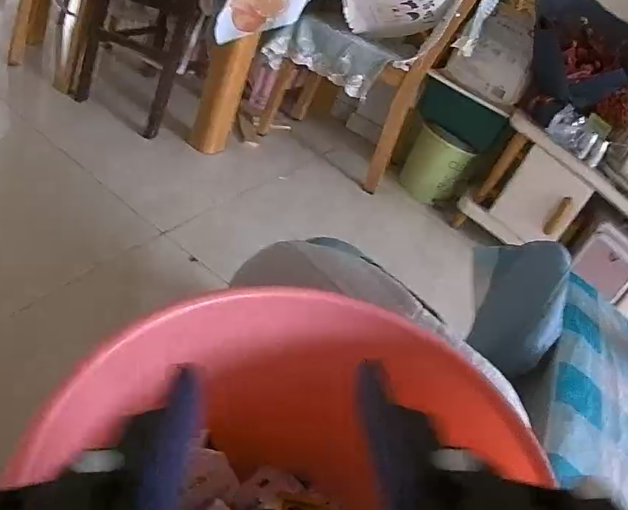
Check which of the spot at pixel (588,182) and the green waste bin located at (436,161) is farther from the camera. Of the spot at pixel (588,182) and the green waste bin located at (436,161), the more distant from the viewpoint is the green waste bin located at (436,161).
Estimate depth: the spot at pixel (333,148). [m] The distance from the camera to the spot at pixel (333,148) comes out to 1.62 m.
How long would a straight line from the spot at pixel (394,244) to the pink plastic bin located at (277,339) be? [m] Straight-line distance, the spot at pixel (394,244) to the pink plastic bin located at (277,339): 1.12 m.
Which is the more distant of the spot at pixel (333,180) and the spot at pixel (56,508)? Of the two, the spot at pixel (333,180) and the spot at pixel (56,508), the farther is the spot at pixel (333,180).
